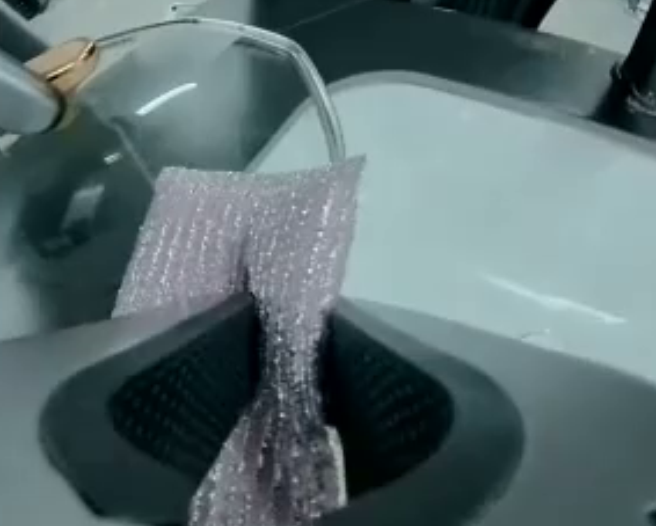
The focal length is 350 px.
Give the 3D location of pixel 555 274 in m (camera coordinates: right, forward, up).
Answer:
(0.119, 0.178, -0.013)

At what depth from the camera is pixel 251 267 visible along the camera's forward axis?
118 mm

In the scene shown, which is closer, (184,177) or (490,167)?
(184,177)

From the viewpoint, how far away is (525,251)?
18.1 cm

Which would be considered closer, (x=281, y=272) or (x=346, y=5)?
(x=281, y=272)

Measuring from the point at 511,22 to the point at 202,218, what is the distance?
0.541 meters

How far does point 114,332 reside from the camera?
0.248 feet

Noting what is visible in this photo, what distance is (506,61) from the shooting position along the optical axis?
20.6 cm

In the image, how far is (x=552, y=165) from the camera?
0.607ft

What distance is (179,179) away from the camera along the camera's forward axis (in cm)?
12.7

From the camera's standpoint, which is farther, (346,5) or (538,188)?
(346,5)

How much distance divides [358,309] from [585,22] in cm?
225.5

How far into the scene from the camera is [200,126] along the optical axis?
0.195 m

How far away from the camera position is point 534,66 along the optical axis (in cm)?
20.2

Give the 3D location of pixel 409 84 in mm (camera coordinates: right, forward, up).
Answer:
(56, 204, 112)

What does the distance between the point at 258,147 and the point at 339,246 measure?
0.107 metres

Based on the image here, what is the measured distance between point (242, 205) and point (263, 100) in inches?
4.28

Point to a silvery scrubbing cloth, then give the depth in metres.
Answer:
[295,341], 0.105 metres
